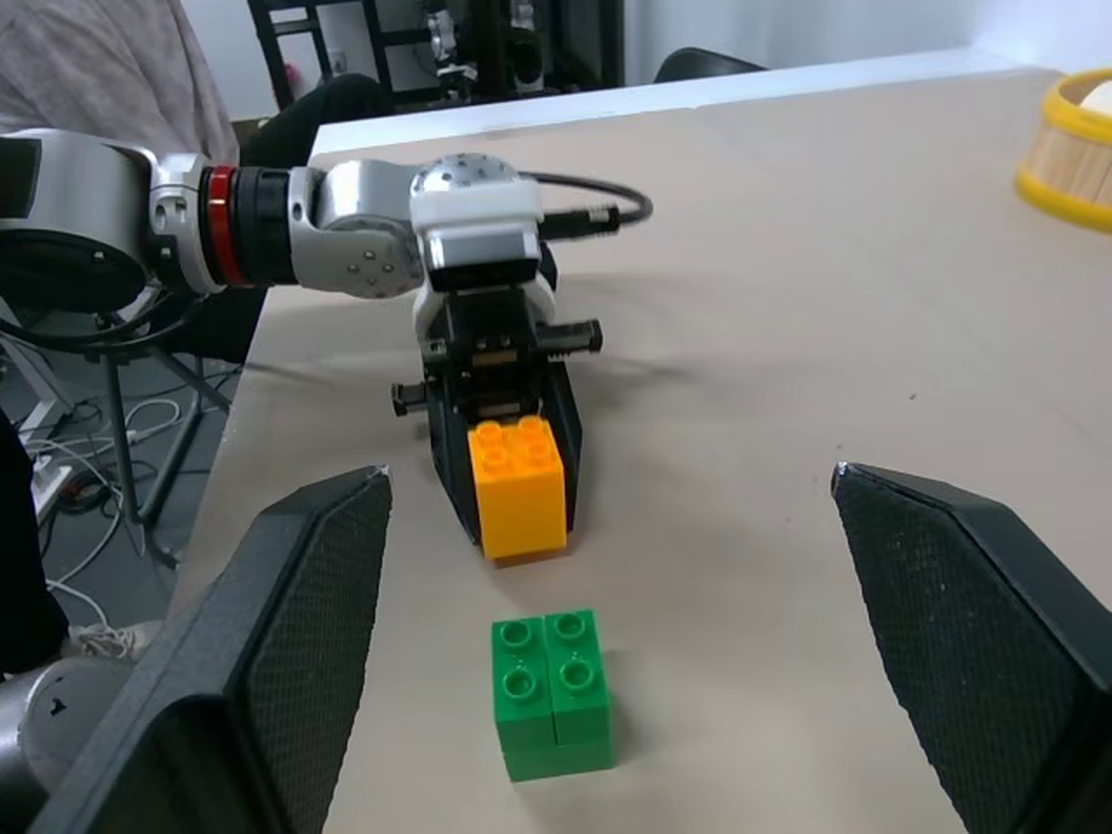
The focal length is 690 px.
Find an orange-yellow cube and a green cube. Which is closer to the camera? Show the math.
Orange-yellow cube: at (515, 459), depth ≈ 26.5 cm
Green cube: at (523, 695), depth ≈ 19.3 cm
Depths: 19.3 < 26.5
Closer to the camera: green cube
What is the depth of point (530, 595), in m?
0.267
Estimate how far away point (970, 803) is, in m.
0.071
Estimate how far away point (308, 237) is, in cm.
32.5
